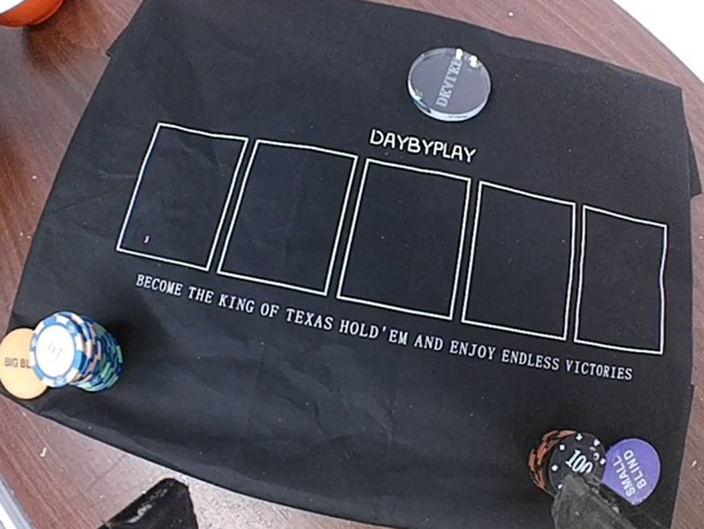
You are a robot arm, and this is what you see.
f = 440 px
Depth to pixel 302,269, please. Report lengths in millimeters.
265 millimeters
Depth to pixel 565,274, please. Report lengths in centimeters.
26.3 centimeters
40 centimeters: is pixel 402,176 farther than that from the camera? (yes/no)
No
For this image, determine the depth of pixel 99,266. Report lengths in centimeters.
26.4 centimeters
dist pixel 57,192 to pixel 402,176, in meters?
0.252 meters
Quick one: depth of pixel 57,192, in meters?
0.272 meters
